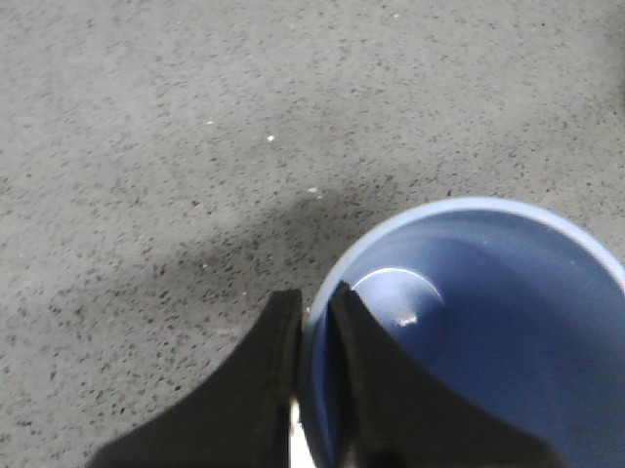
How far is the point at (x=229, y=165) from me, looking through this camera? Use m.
0.241
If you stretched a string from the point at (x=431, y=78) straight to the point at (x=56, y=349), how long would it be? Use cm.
22.9
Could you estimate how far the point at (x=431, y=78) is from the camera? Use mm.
265
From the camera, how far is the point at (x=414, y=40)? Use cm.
26.9
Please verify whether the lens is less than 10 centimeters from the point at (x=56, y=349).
No.
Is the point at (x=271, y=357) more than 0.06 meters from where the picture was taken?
Yes.
